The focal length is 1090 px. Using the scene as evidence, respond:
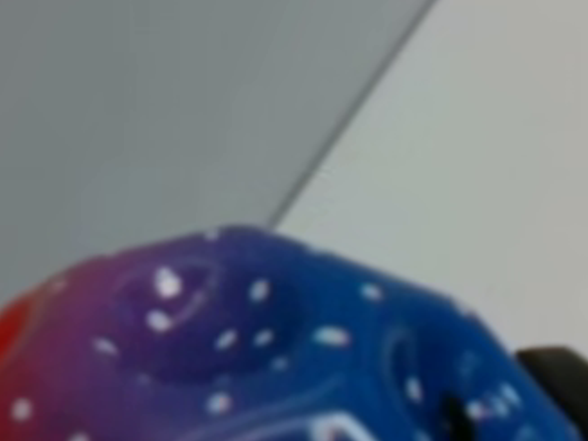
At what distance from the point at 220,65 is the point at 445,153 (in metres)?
0.129

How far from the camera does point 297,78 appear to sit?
1.392 feet

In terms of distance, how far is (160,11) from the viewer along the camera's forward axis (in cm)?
32.3

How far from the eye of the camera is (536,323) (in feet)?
1.324

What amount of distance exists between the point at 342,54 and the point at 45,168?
0.177 meters

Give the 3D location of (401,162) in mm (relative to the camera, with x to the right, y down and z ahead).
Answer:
(45, -24, 461)

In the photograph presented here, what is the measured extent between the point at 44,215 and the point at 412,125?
20.5 centimetres

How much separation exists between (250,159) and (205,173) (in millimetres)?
30

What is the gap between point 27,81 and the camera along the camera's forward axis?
28.2cm

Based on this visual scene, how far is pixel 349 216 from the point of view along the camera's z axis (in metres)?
0.446

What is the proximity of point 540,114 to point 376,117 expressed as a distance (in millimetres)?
68

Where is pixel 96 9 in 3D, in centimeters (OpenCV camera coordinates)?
(-5.4, -5.8, 29.5)

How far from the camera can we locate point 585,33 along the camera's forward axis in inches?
19.55

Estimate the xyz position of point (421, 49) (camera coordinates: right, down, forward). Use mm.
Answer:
(59, -79, 504)

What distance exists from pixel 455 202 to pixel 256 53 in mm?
110

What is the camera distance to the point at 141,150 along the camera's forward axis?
34.9 cm

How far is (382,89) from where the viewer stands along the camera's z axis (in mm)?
491

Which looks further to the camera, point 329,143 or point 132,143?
point 329,143

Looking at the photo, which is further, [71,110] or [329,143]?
[329,143]

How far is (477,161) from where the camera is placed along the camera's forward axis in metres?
0.456
